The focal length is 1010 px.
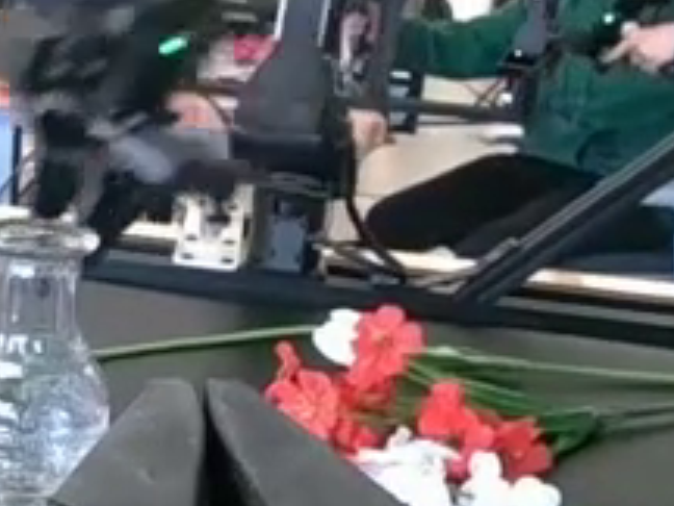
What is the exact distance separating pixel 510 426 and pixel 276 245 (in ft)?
0.996

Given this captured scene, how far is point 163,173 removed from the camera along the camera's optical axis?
19.52 inches

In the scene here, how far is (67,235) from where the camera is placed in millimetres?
412

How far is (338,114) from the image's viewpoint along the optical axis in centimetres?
74.2

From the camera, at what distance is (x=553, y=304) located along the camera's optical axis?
2.746 feet

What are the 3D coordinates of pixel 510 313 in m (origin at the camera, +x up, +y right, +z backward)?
(-0.047, 0.127, -0.819)

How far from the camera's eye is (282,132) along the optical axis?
72.6cm

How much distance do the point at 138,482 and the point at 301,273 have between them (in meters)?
0.718

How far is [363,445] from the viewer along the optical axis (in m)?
0.515

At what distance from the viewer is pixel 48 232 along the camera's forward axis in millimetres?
411

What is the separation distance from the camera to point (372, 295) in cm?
79.5

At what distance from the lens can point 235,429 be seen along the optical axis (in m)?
0.090

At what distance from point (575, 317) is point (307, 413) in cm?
36.5

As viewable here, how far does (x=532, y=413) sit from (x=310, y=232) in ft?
0.754

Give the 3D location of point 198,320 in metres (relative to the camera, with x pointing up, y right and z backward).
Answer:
(-0.048, -0.100, -0.725)

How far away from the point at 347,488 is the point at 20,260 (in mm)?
342

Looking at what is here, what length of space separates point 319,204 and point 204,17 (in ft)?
0.947

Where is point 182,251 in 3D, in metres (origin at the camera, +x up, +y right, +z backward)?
(0.001, -0.124, -0.803)
